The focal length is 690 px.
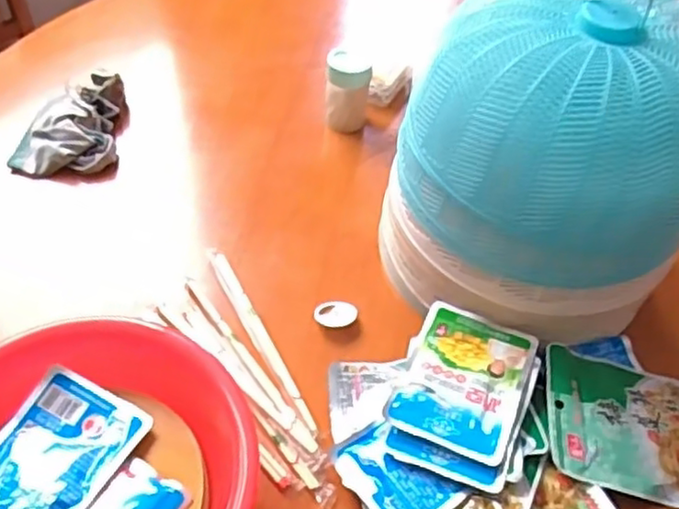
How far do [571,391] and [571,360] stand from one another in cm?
2.8

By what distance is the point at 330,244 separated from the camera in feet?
2.209

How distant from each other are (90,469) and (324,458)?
164 millimetres

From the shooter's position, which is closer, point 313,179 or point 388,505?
point 388,505

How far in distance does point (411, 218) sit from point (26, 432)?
0.334 metres

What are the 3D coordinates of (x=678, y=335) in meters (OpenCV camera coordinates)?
(0.299, 0.072, 0.619)

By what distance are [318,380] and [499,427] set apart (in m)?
0.147

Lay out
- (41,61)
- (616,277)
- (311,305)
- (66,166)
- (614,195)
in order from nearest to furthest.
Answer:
1. (614,195)
2. (616,277)
3. (311,305)
4. (66,166)
5. (41,61)

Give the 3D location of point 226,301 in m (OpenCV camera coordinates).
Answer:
(-0.099, 0.041, 0.600)

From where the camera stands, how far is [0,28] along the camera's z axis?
130.0cm

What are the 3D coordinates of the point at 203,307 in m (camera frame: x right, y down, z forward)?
(-0.118, 0.046, 0.596)

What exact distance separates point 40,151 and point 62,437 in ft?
1.112

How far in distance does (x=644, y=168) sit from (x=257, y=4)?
67.0 centimetres

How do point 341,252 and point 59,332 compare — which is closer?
point 59,332

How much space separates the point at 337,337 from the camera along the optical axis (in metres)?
0.591

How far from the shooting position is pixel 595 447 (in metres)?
0.515

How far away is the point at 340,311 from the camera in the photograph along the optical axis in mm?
603

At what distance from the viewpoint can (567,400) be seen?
537 mm

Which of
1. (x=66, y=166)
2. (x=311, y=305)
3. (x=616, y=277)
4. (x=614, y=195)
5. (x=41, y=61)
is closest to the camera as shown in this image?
(x=614, y=195)

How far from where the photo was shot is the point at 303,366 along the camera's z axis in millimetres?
565

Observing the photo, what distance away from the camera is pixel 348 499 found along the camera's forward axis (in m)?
0.497

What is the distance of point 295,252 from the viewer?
0.659 m

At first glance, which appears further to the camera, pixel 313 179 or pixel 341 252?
pixel 313 179
